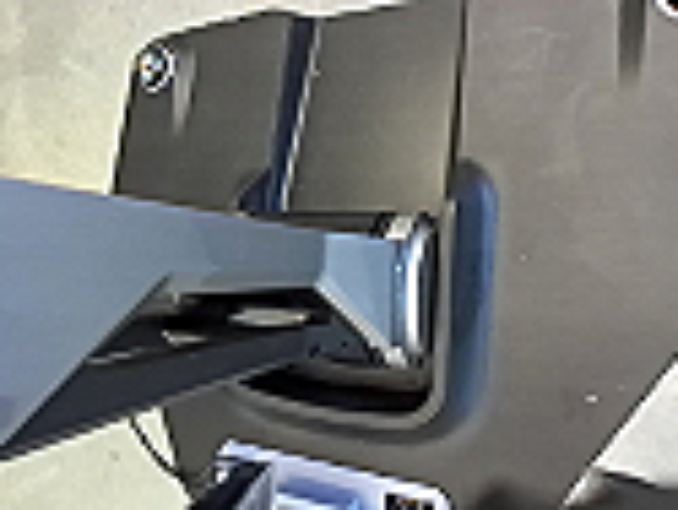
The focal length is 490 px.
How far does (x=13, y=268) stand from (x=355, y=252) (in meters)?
0.20

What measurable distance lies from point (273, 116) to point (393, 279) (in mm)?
264

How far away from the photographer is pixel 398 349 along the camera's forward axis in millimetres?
339

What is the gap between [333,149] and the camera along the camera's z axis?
51.3 cm

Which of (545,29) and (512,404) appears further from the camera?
(545,29)

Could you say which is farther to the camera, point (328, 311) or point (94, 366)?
point (328, 311)

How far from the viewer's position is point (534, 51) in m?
0.40

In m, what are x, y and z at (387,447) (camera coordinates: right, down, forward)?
(0.040, 0.157, 0.396)

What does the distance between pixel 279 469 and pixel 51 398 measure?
34.7 cm

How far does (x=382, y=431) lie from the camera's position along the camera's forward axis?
0.40 metres

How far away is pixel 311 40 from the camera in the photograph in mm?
555

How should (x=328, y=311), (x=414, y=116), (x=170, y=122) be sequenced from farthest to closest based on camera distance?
(x=170, y=122)
(x=414, y=116)
(x=328, y=311)

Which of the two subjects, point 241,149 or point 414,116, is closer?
point 414,116

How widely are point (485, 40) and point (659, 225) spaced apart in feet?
0.69

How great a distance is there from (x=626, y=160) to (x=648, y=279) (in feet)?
0.30

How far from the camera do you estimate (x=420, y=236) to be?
0.35m

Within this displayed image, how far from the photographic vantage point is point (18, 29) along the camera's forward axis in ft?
3.80

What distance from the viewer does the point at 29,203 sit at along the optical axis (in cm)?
12.8

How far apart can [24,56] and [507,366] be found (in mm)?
1266

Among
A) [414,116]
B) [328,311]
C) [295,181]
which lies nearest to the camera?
[328,311]

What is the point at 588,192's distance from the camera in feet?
1.21

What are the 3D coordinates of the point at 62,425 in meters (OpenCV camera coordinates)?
(-0.079, 0.049, 0.143)

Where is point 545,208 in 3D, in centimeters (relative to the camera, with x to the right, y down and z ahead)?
(16.2, -3.6, 37.7)
